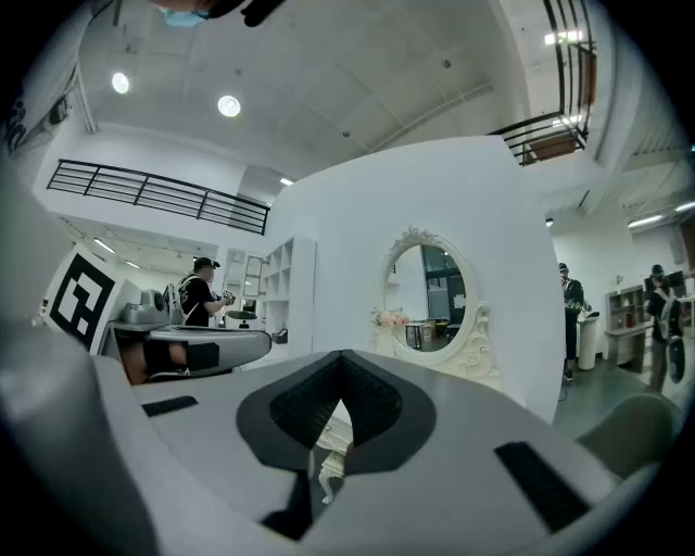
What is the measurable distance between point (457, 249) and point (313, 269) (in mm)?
1233

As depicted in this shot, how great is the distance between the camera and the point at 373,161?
120.2cm

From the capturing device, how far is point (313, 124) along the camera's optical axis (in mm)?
3476

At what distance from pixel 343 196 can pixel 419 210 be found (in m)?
0.792

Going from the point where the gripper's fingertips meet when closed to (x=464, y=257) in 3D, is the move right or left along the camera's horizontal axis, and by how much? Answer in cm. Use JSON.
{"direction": "right", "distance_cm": 52.8}

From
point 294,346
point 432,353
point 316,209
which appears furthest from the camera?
point 316,209

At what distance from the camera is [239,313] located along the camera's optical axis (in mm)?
2419

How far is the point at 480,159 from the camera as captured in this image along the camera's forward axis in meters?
0.608

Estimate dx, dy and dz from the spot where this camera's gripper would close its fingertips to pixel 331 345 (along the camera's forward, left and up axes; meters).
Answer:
(1.115, 0.113, -0.517)

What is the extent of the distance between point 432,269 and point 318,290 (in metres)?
0.973

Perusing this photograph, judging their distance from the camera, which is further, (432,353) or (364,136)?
(364,136)

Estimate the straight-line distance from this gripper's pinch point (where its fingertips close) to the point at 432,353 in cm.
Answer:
76.5

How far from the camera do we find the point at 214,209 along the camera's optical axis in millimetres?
2913

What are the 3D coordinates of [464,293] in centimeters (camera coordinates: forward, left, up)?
(64.8, -53.2, -9.2)

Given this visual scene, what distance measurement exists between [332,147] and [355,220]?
439.8cm

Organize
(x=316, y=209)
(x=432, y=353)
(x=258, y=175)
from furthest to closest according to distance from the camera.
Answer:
1. (x=258, y=175)
2. (x=316, y=209)
3. (x=432, y=353)

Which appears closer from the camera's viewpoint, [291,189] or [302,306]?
[302,306]

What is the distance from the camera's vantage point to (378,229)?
1050mm

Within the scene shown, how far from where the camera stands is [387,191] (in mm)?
1038

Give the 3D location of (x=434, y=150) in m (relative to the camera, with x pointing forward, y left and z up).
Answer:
(0.804, -0.546, 0.765)

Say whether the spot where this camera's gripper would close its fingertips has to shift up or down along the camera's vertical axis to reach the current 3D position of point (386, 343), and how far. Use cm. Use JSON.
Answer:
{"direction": "down", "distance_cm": 30.5}

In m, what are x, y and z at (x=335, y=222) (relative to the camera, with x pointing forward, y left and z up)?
(1.424, 0.107, 0.460)

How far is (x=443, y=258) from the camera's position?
74.2 centimetres

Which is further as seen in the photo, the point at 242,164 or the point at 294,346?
the point at 242,164

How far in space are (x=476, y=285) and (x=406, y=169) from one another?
0.825 meters

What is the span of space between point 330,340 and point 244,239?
124.20 inches

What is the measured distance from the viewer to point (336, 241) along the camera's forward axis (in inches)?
53.59
